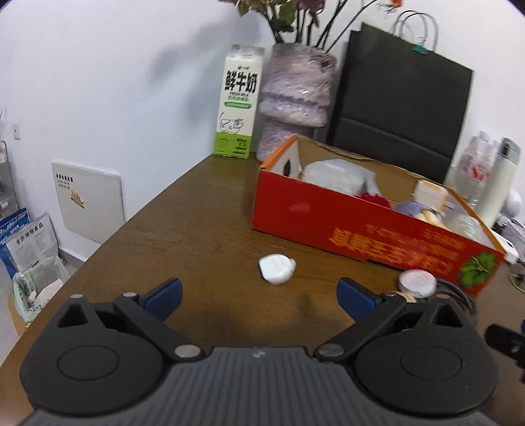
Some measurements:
[request] Which one is less deep in the scene, the round white disc or the milk carton?
[reply] The round white disc.
[request] Camera-to-small white case range?
[reply] Approx. 20.9 centimetres.
[request] The small white case less wide than 1.7 centimetres?
[reply] No.
[request] What is the distance between the camera and the red cardboard box?
[reply] Approx. 23.2 centimetres.
